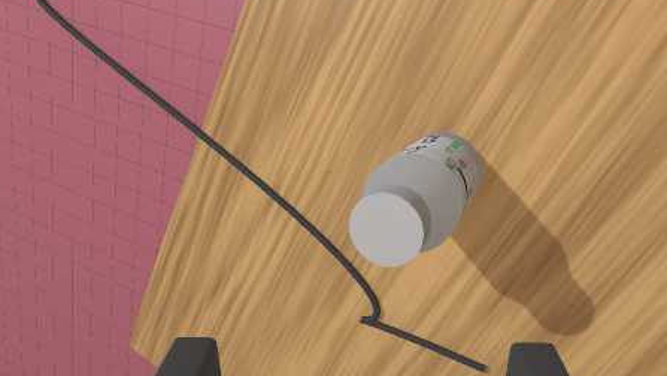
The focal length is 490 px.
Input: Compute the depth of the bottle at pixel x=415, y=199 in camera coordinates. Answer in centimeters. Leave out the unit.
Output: 18.6
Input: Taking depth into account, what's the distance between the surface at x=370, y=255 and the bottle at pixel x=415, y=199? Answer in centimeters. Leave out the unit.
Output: 2.8
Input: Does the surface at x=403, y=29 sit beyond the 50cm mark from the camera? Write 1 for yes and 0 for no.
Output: 0
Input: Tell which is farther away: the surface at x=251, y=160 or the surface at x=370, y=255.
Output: surface at x=251, y=160
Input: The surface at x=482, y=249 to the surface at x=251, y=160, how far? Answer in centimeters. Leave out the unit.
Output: 16.0
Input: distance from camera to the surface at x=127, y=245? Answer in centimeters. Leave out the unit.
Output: 40.2
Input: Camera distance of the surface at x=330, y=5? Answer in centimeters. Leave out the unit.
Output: 28.3
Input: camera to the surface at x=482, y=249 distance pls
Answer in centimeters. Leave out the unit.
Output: 28.2
